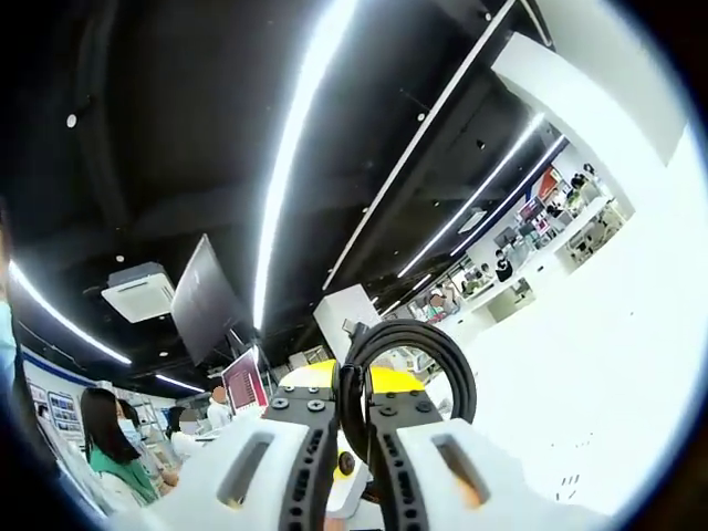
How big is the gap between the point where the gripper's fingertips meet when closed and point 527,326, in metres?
0.731

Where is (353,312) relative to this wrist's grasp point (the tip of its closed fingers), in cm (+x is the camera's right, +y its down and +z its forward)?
(0.2, 100.5, 489.2)

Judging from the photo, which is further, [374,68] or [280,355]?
[280,355]

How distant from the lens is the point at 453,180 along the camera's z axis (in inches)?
139.08

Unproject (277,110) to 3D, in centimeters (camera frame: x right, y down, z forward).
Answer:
(-68.3, -138.9, 169.5)

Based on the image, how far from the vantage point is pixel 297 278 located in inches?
160.77

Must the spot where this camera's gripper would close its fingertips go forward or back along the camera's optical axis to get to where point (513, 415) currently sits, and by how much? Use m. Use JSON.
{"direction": "forward", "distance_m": 0.116}

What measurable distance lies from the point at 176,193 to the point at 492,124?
13.836 feet

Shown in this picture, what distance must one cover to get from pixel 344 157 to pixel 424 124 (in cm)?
102.4

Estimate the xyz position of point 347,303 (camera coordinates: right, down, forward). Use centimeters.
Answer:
(-10.8, 87.7, 510.2)

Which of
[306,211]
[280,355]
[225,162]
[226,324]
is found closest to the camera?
[226,324]

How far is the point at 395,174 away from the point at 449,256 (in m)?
3.004

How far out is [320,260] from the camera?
13.071 ft

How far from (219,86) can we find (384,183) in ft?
7.873

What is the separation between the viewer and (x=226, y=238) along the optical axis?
260.3cm

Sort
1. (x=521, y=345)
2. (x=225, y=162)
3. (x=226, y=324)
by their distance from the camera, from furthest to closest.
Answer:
(x=225, y=162), (x=226, y=324), (x=521, y=345)

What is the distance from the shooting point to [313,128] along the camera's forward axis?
200.7cm

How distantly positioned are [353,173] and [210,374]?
225.66 inches

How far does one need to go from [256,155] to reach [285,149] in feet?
1.420

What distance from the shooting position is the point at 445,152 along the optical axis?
2.823m

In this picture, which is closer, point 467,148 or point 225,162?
point 225,162

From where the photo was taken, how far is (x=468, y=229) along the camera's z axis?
483.2 cm

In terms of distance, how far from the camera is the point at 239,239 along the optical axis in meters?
2.733

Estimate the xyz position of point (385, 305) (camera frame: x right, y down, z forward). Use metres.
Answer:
(0.778, 1.000, 5.467)

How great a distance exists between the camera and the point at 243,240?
2783 millimetres

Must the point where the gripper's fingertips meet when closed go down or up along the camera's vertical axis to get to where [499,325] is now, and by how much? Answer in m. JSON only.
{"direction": "down", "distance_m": 0.228}
